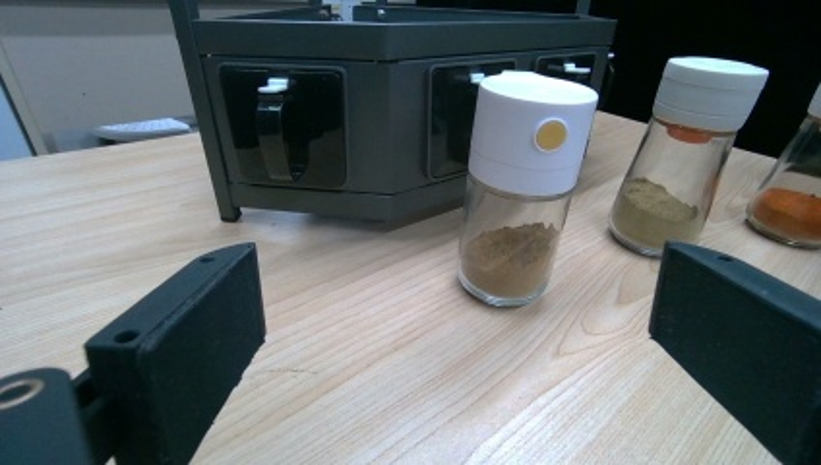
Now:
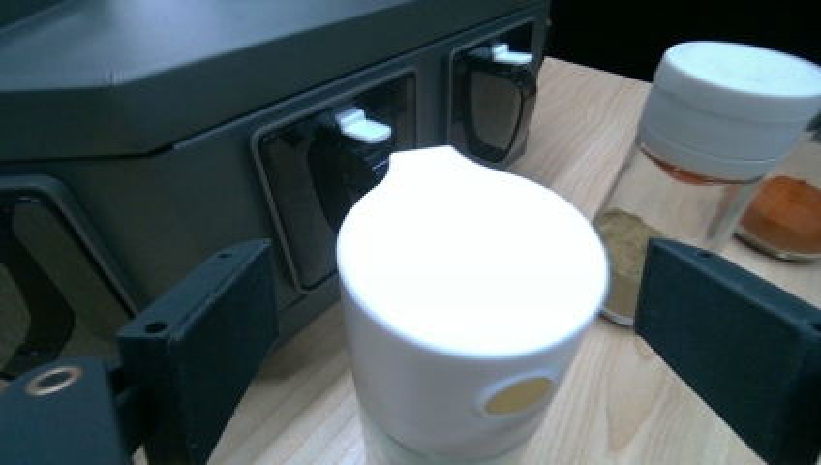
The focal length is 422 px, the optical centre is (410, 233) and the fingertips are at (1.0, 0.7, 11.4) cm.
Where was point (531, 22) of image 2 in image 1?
[593, 55]
